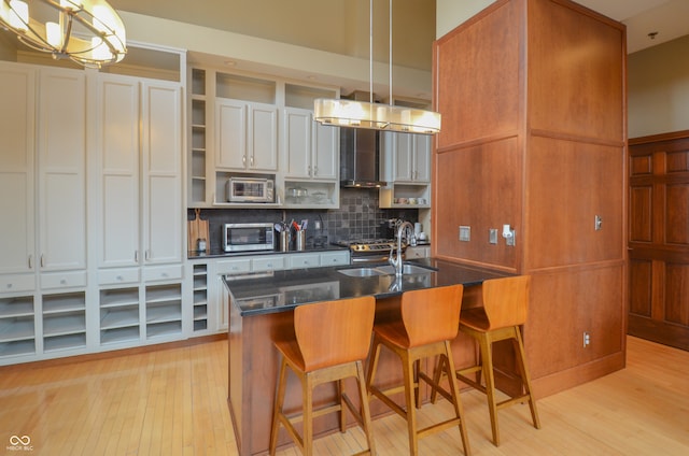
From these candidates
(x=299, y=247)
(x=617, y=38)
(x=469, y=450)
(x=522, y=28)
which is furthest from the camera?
(x=299, y=247)

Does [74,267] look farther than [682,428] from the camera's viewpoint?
Yes

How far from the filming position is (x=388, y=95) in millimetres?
4766

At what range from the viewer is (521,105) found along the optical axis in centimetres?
243

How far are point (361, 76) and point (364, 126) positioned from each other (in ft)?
7.36

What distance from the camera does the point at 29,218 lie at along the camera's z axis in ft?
9.82

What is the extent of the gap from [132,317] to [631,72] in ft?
19.5

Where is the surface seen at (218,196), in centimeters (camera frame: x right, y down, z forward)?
(-148, -37, 414)

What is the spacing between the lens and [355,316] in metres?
1.70

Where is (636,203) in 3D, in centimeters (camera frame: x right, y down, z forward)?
(311, -26, 378)

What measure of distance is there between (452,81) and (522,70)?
677 mm

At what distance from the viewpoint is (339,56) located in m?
4.13

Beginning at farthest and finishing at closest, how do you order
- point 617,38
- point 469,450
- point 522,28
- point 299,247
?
point 299,247, point 617,38, point 522,28, point 469,450

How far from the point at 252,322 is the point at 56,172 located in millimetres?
2474

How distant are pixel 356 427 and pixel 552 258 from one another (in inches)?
70.6

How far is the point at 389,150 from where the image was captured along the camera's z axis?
4852 millimetres

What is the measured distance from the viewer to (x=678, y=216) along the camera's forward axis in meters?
3.44

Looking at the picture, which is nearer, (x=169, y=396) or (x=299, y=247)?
(x=169, y=396)

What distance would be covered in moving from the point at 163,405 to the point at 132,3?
12.9 ft

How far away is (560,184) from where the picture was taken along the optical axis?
2.58m

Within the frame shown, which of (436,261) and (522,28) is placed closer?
(522,28)

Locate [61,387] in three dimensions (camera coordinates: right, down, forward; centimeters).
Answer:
(-217, 123, 272)

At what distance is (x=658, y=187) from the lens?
359 centimetres
